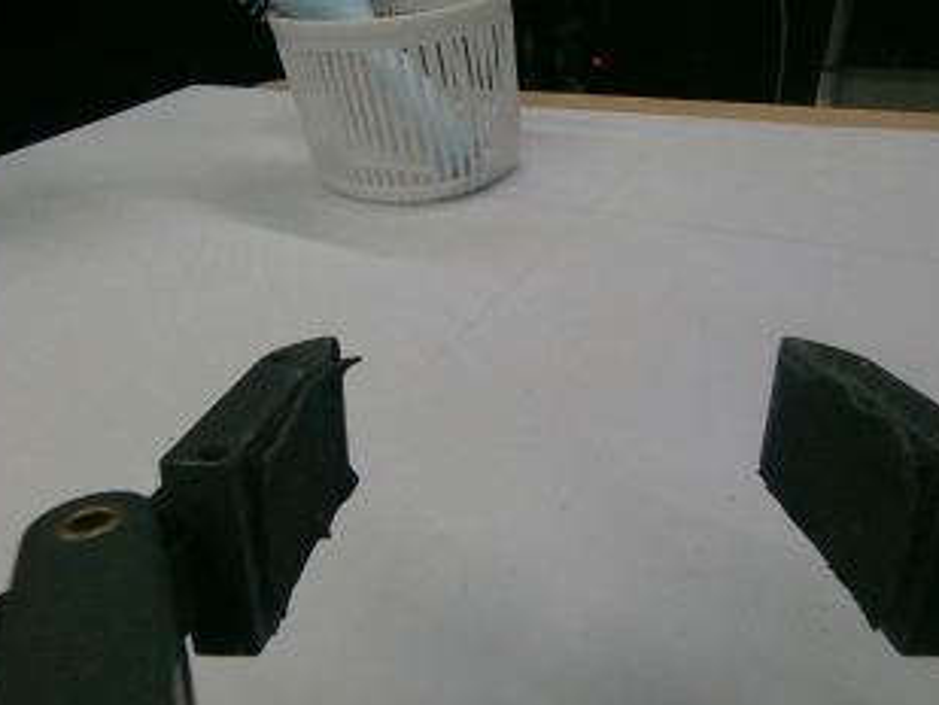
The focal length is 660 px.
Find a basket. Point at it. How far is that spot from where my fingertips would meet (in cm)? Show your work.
Where the fingertips would meet: pixel (555, 402), depth ≈ 11.2 cm
Basket: pixel (402, 77), depth ≈ 31.1 cm
Ahead = object depth − fingertip depth = 31.1 − 11.2 = 19.9 cm
Right of the fingertips ≈ -5.6 cm
Down from the fingertips ≈ -14.2 cm
Distance = √(ahead² + right² + down²) = √(19.9² + (-5.6)² + (-14.2)²) = 25.1 cm
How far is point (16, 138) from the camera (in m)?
0.692
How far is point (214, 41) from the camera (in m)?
0.869
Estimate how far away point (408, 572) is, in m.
0.172
